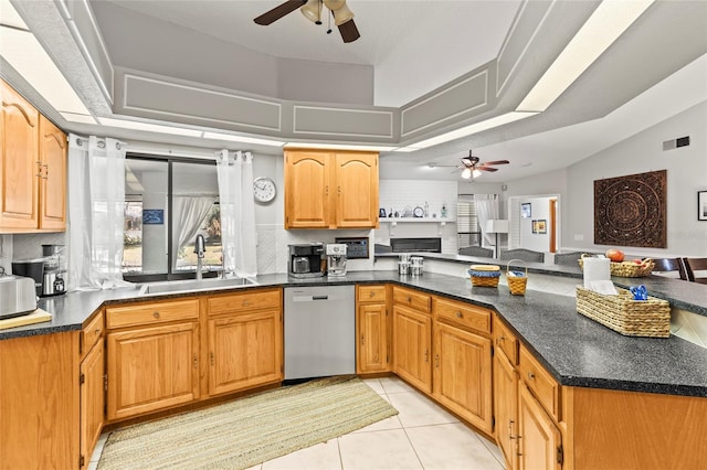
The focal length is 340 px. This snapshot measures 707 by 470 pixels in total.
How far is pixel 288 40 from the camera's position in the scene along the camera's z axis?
9.80ft

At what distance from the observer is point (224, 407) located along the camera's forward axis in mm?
2605

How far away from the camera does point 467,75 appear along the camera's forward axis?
250 cm

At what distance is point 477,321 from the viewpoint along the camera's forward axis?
2150mm

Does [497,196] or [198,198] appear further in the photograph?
[497,196]

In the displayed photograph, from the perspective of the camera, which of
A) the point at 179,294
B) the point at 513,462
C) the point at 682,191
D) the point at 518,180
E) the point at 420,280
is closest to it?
the point at 513,462

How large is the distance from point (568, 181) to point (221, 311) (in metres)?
7.08

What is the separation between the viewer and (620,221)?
18.6 feet

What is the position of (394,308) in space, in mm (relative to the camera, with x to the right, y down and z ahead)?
(362, 641, 2979)

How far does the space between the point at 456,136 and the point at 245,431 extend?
8.96ft

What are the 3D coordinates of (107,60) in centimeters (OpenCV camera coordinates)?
(-152, -108, 211)

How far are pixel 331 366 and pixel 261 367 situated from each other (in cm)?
60

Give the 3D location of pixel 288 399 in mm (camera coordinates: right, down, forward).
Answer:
(-512, 1310, 2705)

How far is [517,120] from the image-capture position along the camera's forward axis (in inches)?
97.7

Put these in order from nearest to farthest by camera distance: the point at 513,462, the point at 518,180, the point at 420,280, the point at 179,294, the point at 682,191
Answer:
the point at 513,462
the point at 179,294
the point at 420,280
the point at 682,191
the point at 518,180

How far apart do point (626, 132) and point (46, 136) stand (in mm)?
6851

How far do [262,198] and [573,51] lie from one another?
2.68 metres

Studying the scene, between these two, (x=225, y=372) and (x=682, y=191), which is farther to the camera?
(x=682, y=191)

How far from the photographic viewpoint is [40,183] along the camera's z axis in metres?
2.15

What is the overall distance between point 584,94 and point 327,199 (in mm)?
2118

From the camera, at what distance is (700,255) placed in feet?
14.6

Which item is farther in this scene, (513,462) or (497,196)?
(497,196)

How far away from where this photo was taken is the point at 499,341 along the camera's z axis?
75.9 inches
